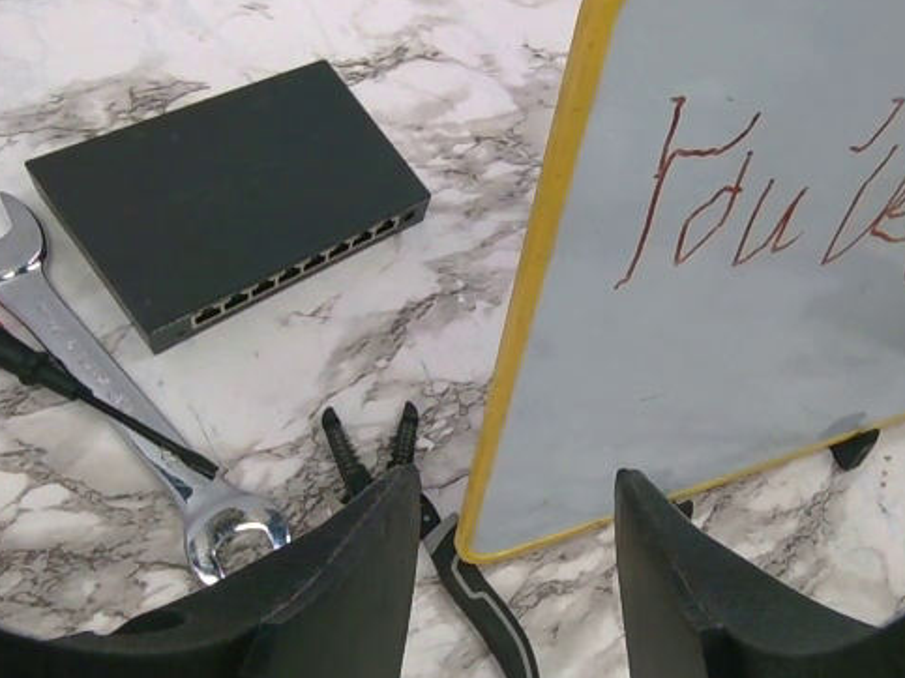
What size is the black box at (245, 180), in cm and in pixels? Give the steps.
Actual size: about 15.7 cm
Opposite edges: (88, 259), (369, 118)
Size in pixels = sqrt((369 - 88)^2 + (259 - 118)^2) = 314 px
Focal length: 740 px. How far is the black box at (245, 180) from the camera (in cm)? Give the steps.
Distance = focal length * actual size / size in pixels = 740 * 15.7 / 314 = 37.0 cm
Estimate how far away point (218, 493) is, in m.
0.322
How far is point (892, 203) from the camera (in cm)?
24.1
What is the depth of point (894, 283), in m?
0.292
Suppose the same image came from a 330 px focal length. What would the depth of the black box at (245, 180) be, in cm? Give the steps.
Distance = focal length * actual size / size in pixels = 330 * 15.7 / 314 = 16.5 cm
